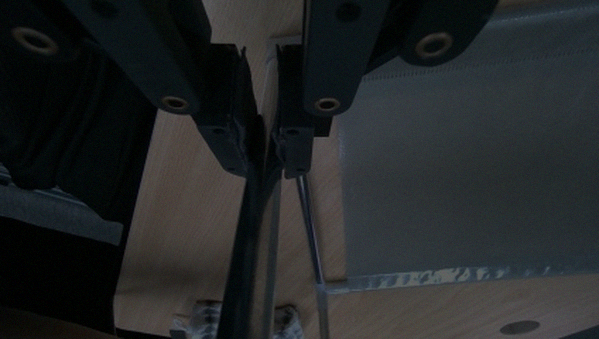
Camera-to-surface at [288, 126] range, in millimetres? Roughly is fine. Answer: 79
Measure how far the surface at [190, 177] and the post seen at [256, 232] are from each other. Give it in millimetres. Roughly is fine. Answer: 170
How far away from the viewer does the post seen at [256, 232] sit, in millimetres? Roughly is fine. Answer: 78
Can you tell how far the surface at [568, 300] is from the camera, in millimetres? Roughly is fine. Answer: 371
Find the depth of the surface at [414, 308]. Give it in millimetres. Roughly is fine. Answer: 384
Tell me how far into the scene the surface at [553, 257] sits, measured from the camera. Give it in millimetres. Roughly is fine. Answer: 307
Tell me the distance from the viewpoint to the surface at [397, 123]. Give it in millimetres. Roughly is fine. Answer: 200
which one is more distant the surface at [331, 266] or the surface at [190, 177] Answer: surface at [331, 266]
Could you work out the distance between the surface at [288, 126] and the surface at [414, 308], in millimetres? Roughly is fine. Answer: 387
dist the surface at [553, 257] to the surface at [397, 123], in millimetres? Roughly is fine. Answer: 251
